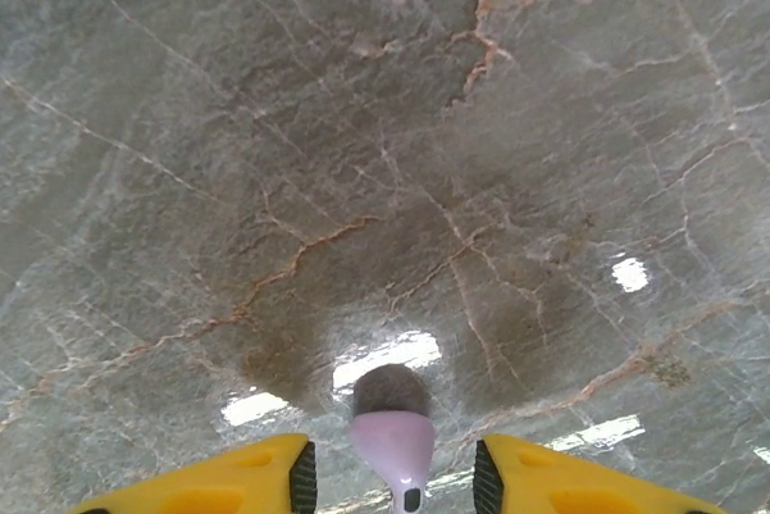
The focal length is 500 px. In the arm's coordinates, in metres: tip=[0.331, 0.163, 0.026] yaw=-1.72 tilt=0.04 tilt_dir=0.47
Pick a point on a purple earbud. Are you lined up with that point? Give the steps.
Purple earbud: at (392, 451)
Spot straight below the gripper: (396, 456)
Error right in the picture ~ -0.001 m
Error up in the picture ~ 0.001 m
Picture right, in the arm's axes = (cos(yaw), sin(yaw)) = (cos(-1.72), sin(-1.72)) = (-0.149, -0.989)
Picture up, in the arm's axes = (-sin(yaw), cos(yaw)) = (0.989, -0.149)
Move = error right * picture right + error up * picture up = -0.001 * (-0.149, -0.989) + 0.001 * (0.989, -0.149) = (0.001, 0.001) m
New position = tip + move = (0.331, 0.163) + (0.001, 0.001) = (0.332, 0.164) m
Distance to move = sqrt(0.001**2 + 0.001**2) = 0.001 m
Lined up (within 0.02 m)? 0.001 < 0.02, so yes
